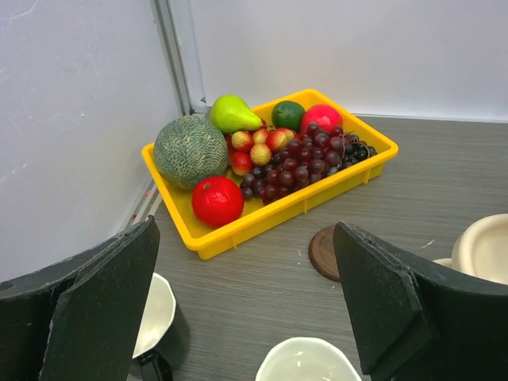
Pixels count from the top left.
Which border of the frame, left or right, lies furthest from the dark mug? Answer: Right.
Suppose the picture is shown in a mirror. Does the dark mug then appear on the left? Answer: No.
